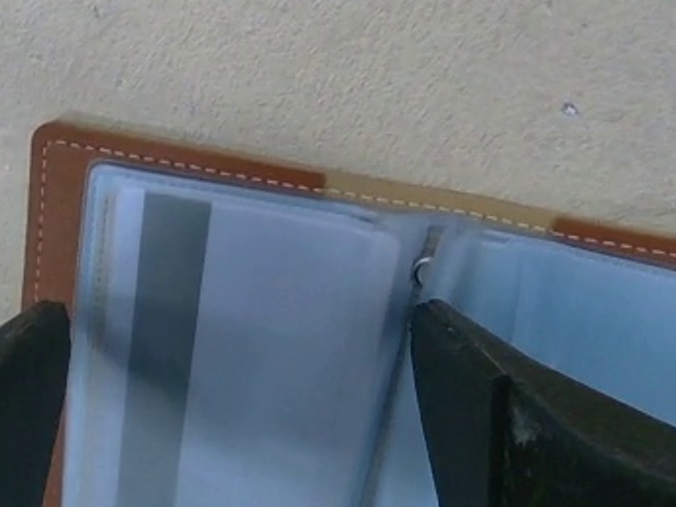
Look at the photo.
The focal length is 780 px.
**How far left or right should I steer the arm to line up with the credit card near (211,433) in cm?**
left 0.6 cm

